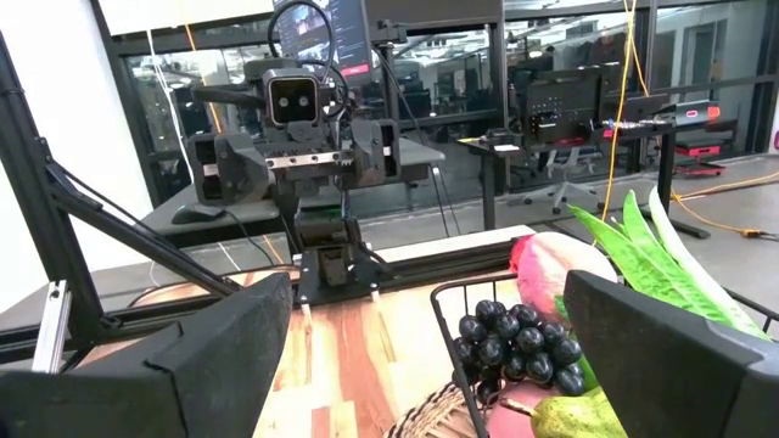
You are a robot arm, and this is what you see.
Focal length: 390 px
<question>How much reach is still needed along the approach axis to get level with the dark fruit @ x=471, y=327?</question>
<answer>21 cm</answer>
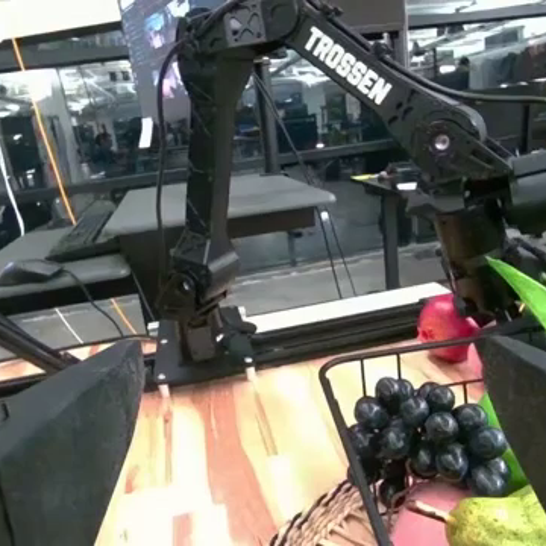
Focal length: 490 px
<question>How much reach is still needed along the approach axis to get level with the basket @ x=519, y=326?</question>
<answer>31 cm</answer>
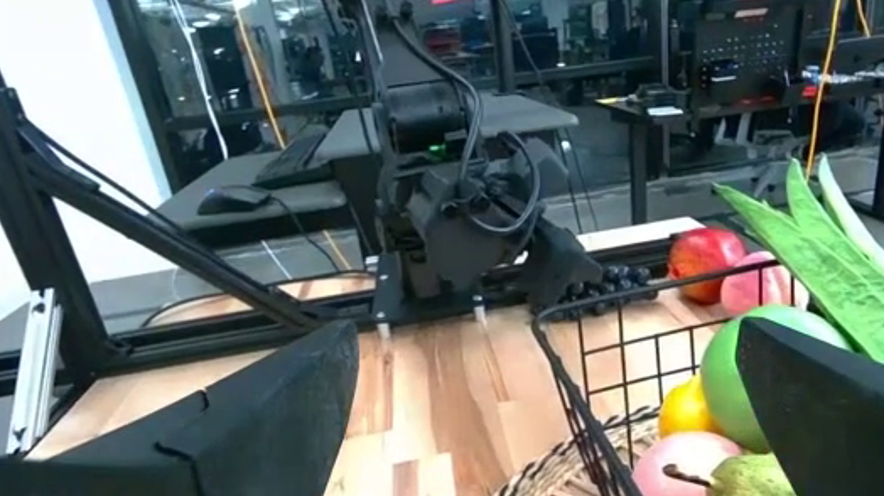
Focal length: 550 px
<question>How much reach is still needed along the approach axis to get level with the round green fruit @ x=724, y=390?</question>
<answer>14 cm</answer>
